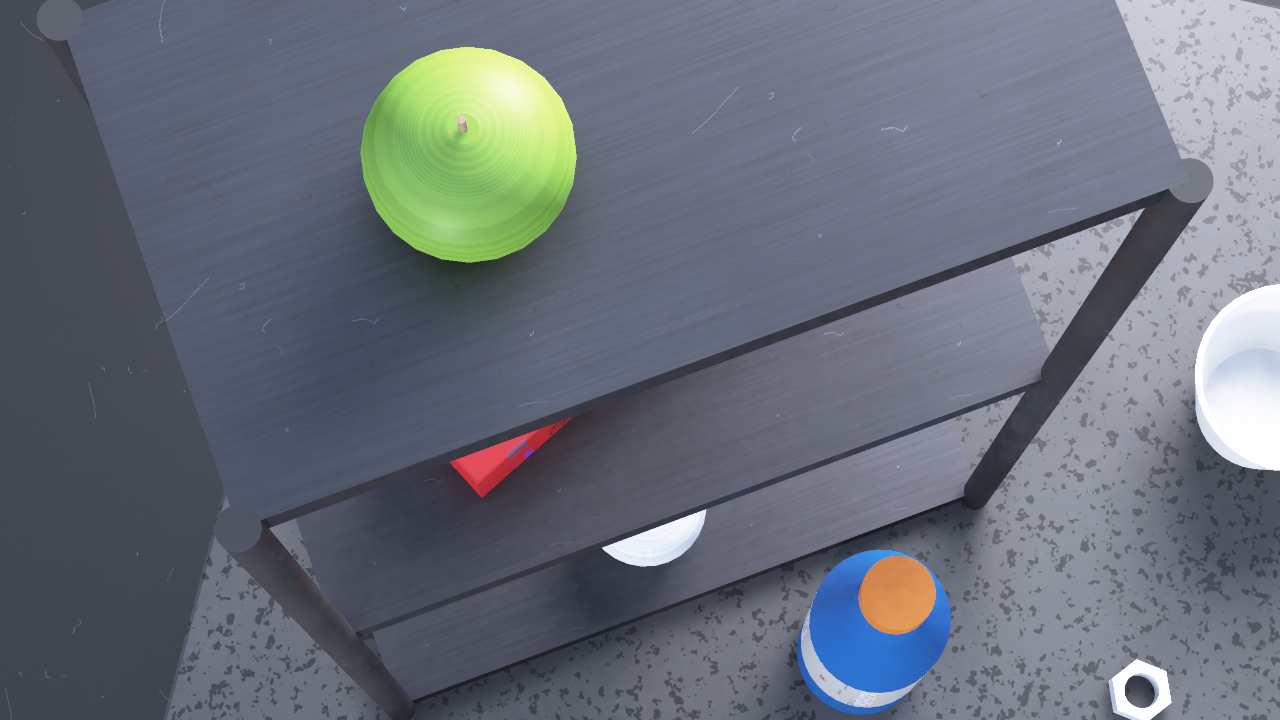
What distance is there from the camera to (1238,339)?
4.917 feet

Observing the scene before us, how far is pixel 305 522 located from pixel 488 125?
14.42 inches

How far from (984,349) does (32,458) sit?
1.234 meters

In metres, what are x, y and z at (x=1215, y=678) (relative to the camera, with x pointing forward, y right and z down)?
(1.491, 0.273, 0.151)

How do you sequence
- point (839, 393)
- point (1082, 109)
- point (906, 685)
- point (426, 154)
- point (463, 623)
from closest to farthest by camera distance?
1. point (426, 154)
2. point (1082, 109)
3. point (839, 393)
4. point (906, 685)
5. point (463, 623)

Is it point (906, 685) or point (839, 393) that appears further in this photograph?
point (906, 685)

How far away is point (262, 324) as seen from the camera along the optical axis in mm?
903

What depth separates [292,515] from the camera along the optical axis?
903 mm

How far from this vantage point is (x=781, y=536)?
4.882 ft

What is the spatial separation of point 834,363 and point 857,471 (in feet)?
0.976

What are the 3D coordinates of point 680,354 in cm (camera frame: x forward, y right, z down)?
(90.1, 1.2, -0.2)

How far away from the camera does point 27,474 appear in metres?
2.291

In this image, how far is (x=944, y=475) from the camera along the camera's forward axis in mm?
1493

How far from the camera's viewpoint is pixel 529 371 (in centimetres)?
90.0

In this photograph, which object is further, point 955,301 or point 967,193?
point 955,301

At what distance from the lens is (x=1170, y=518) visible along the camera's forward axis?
1.506 m

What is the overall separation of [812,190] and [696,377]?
11.71 inches
